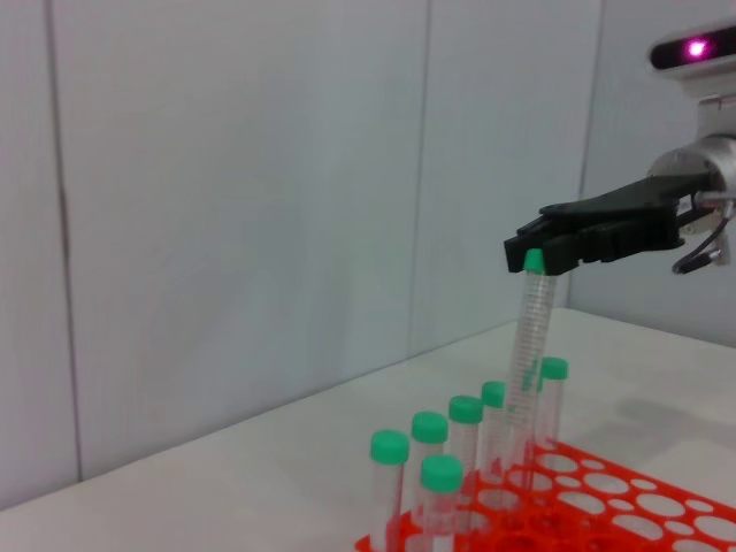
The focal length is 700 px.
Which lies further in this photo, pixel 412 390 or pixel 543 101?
pixel 543 101

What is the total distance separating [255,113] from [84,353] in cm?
23.4

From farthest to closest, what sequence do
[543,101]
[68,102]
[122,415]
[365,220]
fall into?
[543,101], [365,220], [122,415], [68,102]

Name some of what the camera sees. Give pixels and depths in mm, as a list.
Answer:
- rack [604, 507]: 460 mm
- held tube [529, 345]: 427 mm

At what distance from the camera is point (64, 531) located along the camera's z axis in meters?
0.471

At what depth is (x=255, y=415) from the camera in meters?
0.660

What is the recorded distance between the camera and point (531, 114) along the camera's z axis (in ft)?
2.897

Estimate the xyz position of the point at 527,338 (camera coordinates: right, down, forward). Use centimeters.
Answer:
(10.2, 3.7, 42.8)

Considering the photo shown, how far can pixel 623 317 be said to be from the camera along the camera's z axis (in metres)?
1.020

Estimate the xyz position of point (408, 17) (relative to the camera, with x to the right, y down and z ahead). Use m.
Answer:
(0.047, -0.255, 0.687)

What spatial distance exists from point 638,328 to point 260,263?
2.034ft

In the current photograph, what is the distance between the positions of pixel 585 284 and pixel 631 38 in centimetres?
34.7

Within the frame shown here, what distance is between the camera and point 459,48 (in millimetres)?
752

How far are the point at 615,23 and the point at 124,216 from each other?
2.428ft

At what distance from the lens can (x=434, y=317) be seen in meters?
0.833

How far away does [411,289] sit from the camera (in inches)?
31.06

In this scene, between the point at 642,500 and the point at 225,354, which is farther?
the point at 225,354

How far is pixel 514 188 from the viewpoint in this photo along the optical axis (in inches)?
35.28
